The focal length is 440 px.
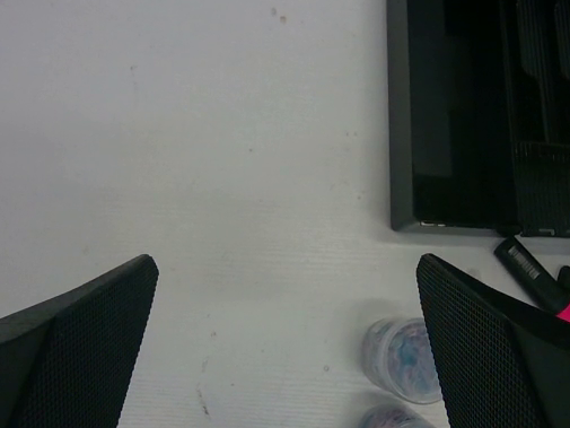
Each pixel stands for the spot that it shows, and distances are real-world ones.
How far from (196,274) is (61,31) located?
0.238 meters

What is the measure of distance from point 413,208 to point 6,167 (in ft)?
1.043

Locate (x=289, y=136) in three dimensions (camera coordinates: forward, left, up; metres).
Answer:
(0.382, -0.004, 0.067)

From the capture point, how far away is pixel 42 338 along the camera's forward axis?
0.299ft

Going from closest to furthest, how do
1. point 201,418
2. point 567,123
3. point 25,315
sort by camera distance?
1. point 25,315
2. point 201,418
3. point 567,123

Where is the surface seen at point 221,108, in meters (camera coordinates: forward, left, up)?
(0.381, 0.054, 0.090)

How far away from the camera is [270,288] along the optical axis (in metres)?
0.354

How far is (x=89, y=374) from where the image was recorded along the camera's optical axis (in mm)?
110

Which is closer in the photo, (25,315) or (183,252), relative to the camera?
(25,315)

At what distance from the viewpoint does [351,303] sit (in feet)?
1.175

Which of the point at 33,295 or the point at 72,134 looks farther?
the point at 72,134

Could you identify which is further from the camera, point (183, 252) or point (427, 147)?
point (427, 147)

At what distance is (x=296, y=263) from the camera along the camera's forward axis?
360mm

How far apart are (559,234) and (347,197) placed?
176mm

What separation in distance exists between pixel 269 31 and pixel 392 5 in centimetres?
11.6

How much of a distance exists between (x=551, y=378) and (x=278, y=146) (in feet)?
1.073

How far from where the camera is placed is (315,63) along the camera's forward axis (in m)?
0.399

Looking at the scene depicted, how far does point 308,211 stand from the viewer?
37.0 centimetres

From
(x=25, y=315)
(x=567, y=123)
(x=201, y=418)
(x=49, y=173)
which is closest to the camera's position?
(x=25, y=315)

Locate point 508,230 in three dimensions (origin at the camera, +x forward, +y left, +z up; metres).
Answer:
(0.352, -0.184, -0.014)

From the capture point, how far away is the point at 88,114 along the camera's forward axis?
367mm

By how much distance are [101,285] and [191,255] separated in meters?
0.234

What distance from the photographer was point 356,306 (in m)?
0.358
